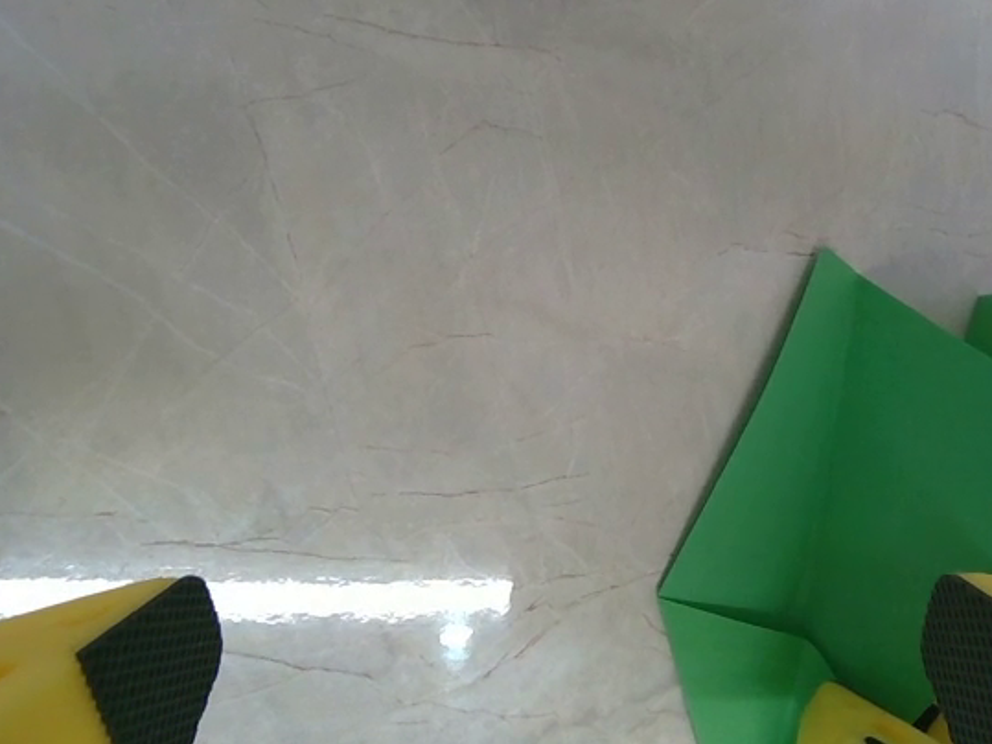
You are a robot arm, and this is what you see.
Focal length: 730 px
> How much reach is still needed along the approach axis to get level with the green sheet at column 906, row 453?
A: 9.2 centimetres
B: 15.2 centimetres
A
> teleop check: sideways distance from claw to the green sheet?
A: 9.2 centimetres to the left
B: 9.2 centimetres to the right
B
